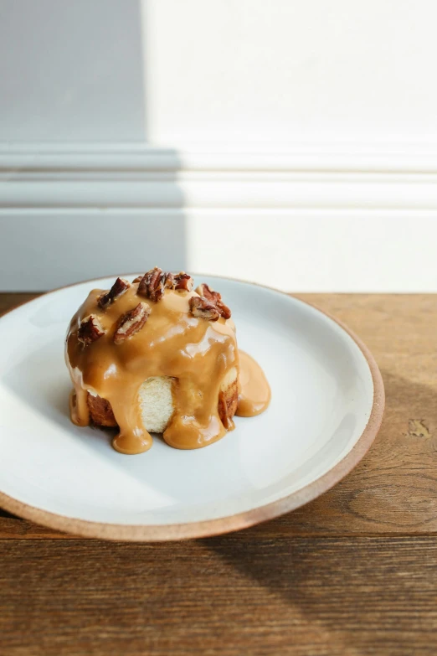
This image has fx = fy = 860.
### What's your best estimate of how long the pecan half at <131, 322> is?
2.1 cm, roughly.

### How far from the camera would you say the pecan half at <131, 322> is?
About 35.7 cm.

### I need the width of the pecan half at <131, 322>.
My estimate is 1.0 cm.

